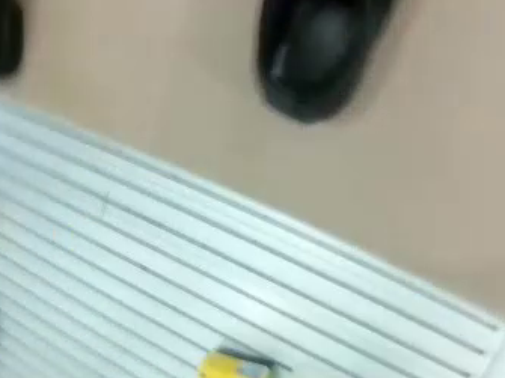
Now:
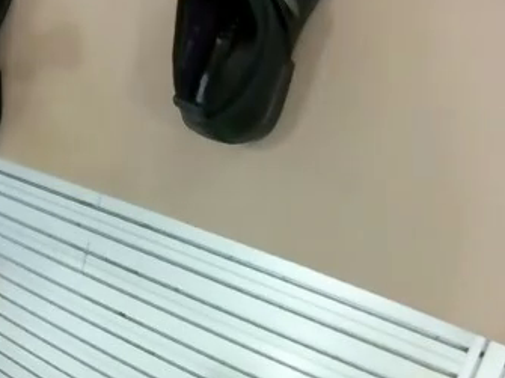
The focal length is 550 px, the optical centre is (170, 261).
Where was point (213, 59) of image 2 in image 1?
[294, 26]
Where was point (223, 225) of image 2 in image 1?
[282, 200]
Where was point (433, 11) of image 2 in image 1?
out of view
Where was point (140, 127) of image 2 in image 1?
[192, 85]
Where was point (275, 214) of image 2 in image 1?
[339, 195]
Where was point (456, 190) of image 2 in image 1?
out of view
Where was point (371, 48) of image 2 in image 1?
[458, 33]
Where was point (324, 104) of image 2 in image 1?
[403, 86]
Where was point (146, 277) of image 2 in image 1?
[173, 231]
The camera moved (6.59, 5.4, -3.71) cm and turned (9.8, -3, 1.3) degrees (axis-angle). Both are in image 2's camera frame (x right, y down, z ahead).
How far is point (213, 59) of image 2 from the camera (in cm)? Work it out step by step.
In image 1: (294, 26)
Lens distortion: too large to triangulate
Estimated depth ≈ 41.1 cm
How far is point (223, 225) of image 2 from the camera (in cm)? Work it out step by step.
In image 1: (282, 200)
Lens distortion: small
Corrected for the turn = (282, 200) rotated by (-9.8, 3, -1.3) degrees = (311, 291)
Shift in x = 311 - 223 = 88 px
Pixels from centre = 311 - 170 = 141 px
Depth = (focal length · move right - pixels from centre · move ahead) / shift = (550 · 6.59 - 141 · (-3.71)) / 88 = (3624.5 - (-523.11)) / 88 = 4147.61 / 88 = 47.1 cm
